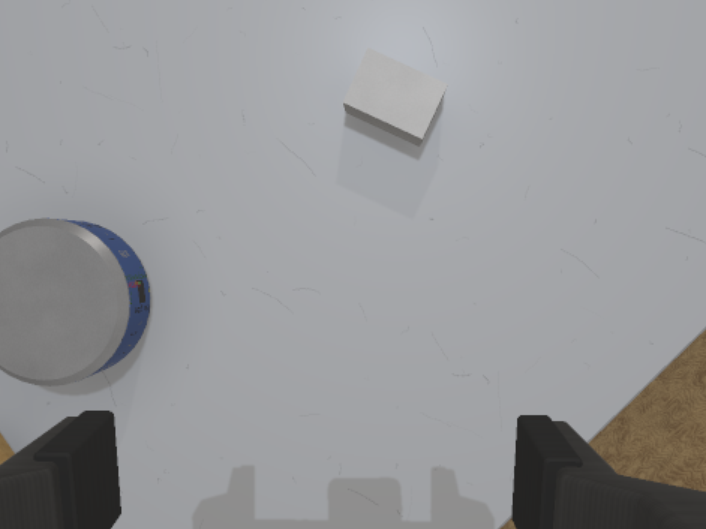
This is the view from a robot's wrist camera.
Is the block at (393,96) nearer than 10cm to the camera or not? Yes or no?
no
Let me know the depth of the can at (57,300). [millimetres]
around 291mm
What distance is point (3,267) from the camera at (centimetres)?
around 29.2cm
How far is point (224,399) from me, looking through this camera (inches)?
around 12.7in
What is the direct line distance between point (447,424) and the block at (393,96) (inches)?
around 6.9in
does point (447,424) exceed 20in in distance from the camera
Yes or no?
no
